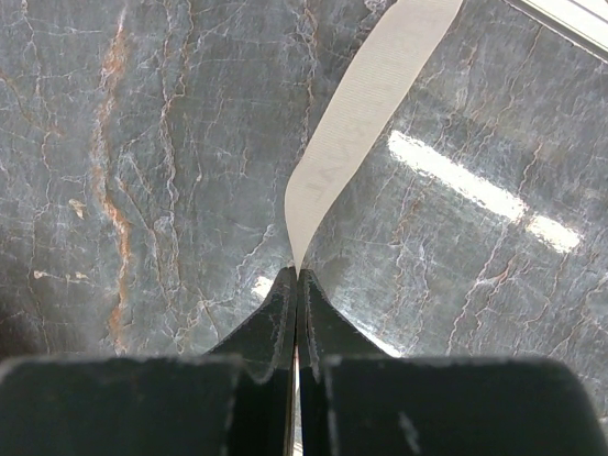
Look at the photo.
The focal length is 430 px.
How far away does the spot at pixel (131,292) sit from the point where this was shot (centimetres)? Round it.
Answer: about 23 cm
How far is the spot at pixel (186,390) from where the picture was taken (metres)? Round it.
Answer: about 0.03 m
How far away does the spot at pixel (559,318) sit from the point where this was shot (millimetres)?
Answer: about 209 mm
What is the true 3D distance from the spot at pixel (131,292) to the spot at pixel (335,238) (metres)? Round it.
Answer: about 0.12 m
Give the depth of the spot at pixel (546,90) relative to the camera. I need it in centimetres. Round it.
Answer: about 18 cm
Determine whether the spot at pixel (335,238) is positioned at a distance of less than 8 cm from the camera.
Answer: no
